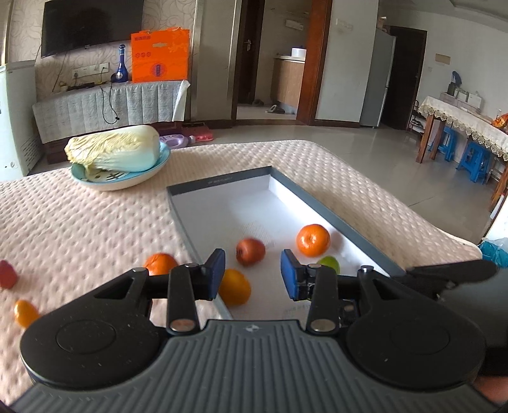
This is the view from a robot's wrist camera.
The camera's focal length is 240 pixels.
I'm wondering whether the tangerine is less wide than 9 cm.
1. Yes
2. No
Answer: 1
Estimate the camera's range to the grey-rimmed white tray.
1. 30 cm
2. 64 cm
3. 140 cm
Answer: 1
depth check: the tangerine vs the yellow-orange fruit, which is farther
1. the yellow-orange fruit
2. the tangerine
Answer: 2
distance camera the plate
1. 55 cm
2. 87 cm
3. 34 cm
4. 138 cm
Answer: 3
